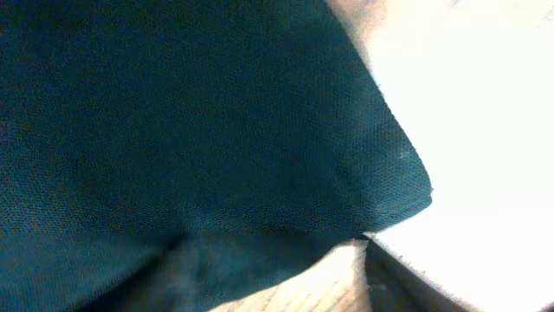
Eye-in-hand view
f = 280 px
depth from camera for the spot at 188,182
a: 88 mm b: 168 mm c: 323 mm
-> a
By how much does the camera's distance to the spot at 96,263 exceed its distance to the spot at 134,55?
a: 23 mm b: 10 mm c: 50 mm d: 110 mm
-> a
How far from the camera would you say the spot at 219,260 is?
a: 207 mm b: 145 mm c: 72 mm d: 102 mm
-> d
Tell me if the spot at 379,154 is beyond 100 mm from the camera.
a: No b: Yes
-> a
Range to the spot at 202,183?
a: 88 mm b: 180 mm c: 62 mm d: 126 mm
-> a
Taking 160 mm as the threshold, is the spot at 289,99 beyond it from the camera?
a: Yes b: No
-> b
